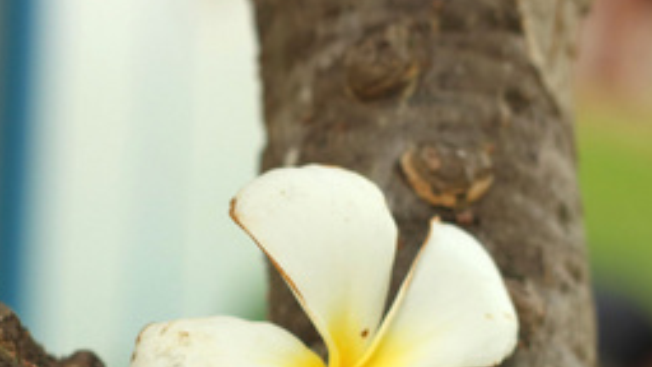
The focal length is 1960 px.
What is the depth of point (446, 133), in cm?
39.1
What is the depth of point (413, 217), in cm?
38.1
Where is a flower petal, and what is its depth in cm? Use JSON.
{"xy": [324, 248], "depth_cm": 34.6}
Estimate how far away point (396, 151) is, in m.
0.388
